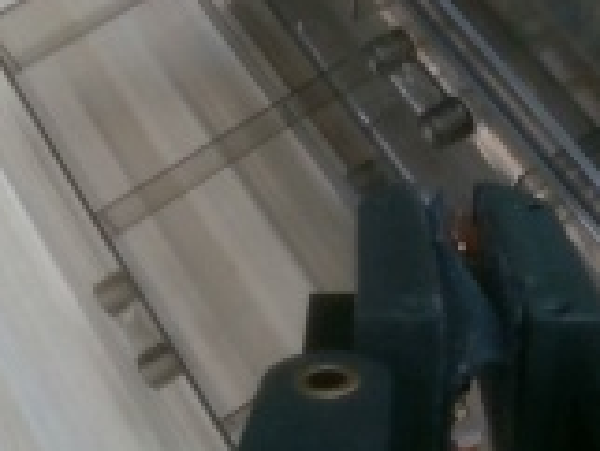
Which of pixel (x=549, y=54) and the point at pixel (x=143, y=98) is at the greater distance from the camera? the point at pixel (x=143, y=98)
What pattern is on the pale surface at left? Soft, wood-like streaks
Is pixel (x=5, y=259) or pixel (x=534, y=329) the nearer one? pixel (x=534, y=329)
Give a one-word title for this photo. Gripper
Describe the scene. A dark gripper reaches in from the lower right, close to a clear structure with see-through panels and small round knobs or fittings. Beneath and beside it is a pale, streaked surface. The picture is rather blurry.
